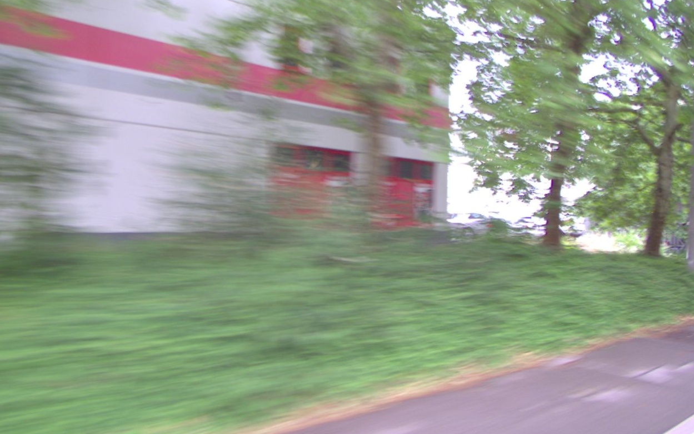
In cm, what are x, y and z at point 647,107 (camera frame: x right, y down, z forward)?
(1078, -378, 2137)

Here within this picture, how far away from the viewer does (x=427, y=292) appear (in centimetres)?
645

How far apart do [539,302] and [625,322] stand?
202cm

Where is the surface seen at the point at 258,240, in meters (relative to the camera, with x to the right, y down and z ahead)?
(-0.96, 0.24, 5.87)

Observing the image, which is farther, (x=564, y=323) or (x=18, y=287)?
(x=564, y=323)

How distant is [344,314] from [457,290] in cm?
232

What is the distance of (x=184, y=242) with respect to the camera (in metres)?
6.76

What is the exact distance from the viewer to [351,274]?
630 cm

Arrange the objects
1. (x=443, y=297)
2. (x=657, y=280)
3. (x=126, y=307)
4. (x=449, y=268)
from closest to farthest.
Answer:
(x=126, y=307) → (x=443, y=297) → (x=449, y=268) → (x=657, y=280)

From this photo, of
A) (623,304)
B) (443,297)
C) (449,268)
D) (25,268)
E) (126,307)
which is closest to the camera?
(126,307)

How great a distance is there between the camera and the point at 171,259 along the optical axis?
18.5ft

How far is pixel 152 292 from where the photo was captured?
182 inches

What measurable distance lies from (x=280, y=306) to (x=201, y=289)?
2.57 ft

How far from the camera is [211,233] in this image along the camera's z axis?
553cm

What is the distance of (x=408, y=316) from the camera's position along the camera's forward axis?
242 inches

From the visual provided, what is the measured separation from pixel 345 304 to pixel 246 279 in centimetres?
119

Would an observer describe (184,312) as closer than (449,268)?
Yes

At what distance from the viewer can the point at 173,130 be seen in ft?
44.6

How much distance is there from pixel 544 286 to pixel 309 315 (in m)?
4.97

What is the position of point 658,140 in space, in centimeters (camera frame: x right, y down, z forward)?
(1006, -234, 1915)

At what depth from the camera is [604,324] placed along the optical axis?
28.5 feet

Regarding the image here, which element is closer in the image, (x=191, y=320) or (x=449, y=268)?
(x=191, y=320)

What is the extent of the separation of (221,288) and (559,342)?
524 cm
